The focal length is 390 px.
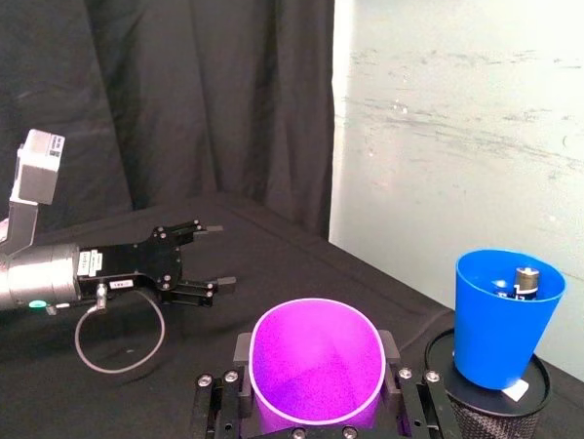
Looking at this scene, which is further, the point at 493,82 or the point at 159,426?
the point at 493,82

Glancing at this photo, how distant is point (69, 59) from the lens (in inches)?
25.68

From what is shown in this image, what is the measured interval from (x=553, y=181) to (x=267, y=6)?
0.635 m

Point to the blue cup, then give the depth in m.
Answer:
[506,323], 0.232 m

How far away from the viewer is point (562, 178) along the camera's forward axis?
24.51 inches

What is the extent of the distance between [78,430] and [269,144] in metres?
0.718

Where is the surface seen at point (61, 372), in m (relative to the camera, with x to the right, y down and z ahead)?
(-0.250, 0.166, 0.408)

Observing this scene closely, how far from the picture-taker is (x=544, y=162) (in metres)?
0.637

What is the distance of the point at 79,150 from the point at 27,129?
8.7 cm

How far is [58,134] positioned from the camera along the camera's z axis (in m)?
0.687

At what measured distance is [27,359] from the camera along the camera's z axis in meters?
0.424

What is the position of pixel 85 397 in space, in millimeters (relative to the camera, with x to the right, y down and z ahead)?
(-208, 179, 378)

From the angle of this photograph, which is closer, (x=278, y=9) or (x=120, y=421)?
(x=120, y=421)

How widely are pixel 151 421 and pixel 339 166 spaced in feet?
2.607

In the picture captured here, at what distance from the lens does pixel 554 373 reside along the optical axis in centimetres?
40.2

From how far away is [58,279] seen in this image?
34.9cm

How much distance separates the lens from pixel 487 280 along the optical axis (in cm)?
28.4

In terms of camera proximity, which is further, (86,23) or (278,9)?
(278,9)
